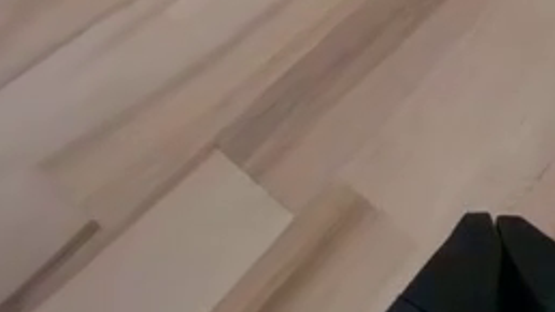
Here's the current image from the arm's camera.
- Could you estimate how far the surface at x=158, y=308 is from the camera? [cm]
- Around 26.7 centimeters
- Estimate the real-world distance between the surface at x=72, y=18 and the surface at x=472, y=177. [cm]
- Around 18.1 centimeters
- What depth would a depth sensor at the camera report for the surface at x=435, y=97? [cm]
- Around 32.2 centimeters
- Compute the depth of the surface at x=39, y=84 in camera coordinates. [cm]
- Around 29.2 centimeters
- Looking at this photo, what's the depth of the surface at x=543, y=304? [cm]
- Around 7.2 centimeters
